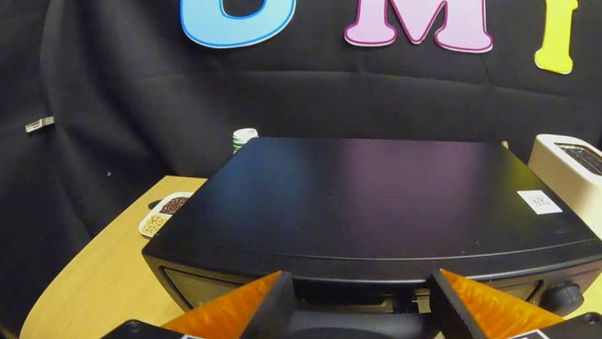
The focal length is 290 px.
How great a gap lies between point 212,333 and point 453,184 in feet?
0.700

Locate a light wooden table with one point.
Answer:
(79, 297)

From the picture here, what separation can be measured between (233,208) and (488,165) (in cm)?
23.6

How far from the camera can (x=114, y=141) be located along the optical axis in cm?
70.2

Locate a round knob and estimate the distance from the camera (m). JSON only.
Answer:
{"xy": [563, 296], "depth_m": 0.118}

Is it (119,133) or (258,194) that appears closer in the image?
(258,194)

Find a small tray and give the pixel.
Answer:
(160,217)

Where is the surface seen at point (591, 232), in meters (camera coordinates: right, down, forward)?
(0.204, 0.058, 0.128)

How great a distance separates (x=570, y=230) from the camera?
138 millimetres

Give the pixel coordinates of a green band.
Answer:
(243, 138)

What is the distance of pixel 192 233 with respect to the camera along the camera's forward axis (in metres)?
0.189

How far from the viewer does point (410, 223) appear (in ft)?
0.591

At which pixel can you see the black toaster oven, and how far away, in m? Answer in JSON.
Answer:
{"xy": [374, 204], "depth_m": 0.205}

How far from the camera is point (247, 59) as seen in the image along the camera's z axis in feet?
2.086

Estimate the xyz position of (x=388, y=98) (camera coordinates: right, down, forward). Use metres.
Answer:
(0.200, -0.190, 0.643)

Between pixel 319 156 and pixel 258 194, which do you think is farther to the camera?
pixel 319 156

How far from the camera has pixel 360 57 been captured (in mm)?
608

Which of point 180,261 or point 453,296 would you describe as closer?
point 453,296

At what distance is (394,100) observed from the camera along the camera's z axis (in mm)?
644

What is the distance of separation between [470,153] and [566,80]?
0.686m

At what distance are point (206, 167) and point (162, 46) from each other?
1.278ft

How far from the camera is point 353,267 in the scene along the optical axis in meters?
0.151

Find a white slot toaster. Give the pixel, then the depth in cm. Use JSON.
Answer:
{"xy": [582, 180], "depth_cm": 26.8}
